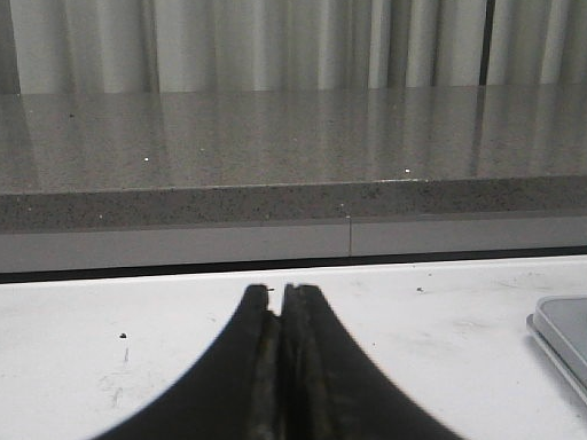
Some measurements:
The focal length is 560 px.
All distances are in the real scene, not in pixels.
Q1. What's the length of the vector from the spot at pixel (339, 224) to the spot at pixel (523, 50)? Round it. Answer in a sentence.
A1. The real-world distance between the spot at pixel (339, 224) and the spot at pixel (523, 50) is approximately 84 cm.

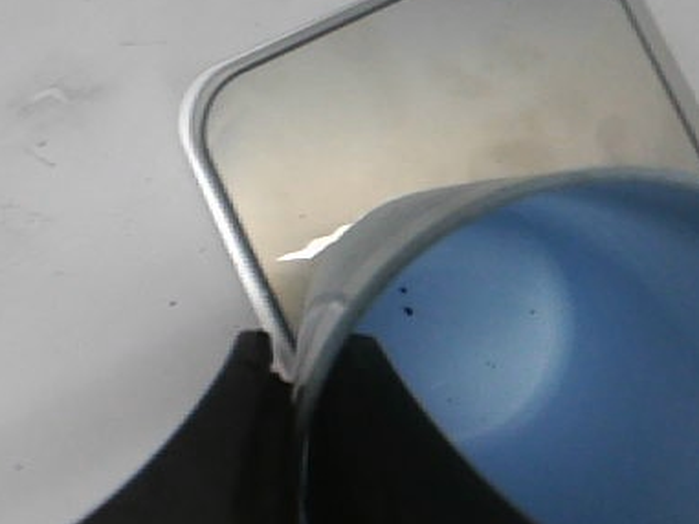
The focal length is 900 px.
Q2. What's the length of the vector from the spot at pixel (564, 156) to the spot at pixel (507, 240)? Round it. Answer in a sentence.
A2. The real-world distance between the spot at pixel (564, 156) and the spot at pixel (507, 240) is approximately 9 cm.

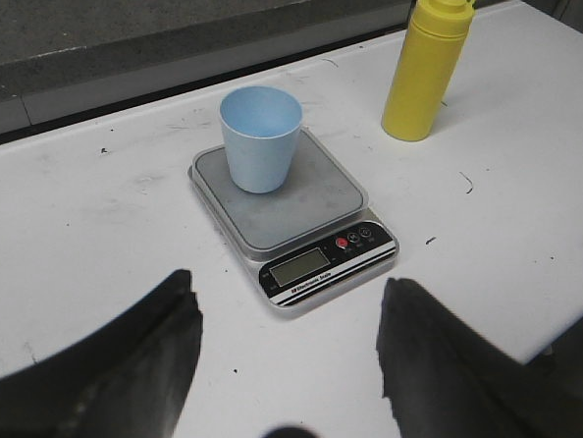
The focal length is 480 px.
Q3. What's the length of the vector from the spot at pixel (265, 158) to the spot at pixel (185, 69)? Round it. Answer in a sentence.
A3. The real-world distance between the spot at pixel (265, 158) and the spot at pixel (185, 69) is approximately 26 cm.

